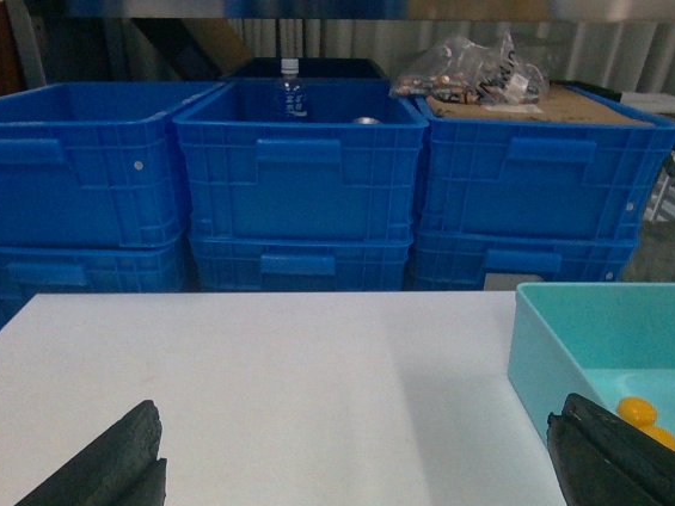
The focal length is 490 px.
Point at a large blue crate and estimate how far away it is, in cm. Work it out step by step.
Location: (330, 178)
Endpoints: (186, 160), (416, 160)
Span in the image = 416 - 186 = 230 px
Actual span: about 28.5 cm
Distance = focal length * actual span / span in the image = 490 * 28.5 / 230 = 60.7 cm
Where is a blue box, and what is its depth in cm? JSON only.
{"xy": [540, 179], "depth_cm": 63.4}
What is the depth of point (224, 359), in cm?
51.2
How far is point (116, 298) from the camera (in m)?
0.612
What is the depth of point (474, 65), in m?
0.777
